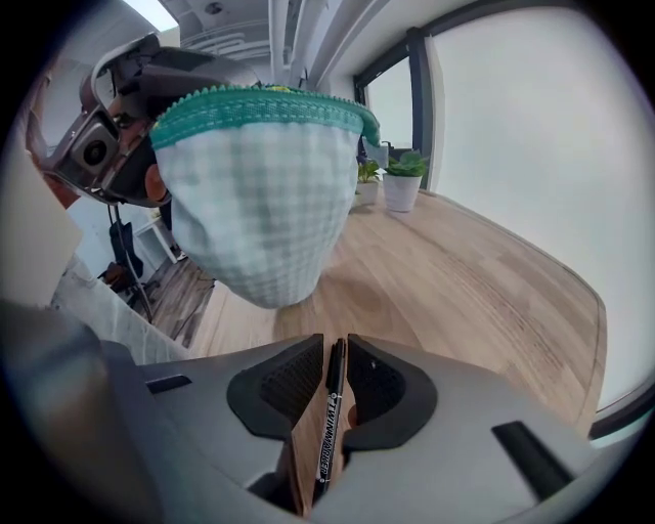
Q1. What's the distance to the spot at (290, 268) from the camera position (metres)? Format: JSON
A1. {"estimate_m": 0.12}

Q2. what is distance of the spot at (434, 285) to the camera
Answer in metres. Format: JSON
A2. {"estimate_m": 0.18}

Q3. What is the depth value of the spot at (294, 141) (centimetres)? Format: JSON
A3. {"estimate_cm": 7}

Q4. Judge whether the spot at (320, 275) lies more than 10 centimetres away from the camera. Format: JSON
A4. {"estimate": true}

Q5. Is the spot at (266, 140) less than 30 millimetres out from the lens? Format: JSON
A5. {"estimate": false}

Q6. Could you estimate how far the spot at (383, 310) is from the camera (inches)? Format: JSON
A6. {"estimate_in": 6}

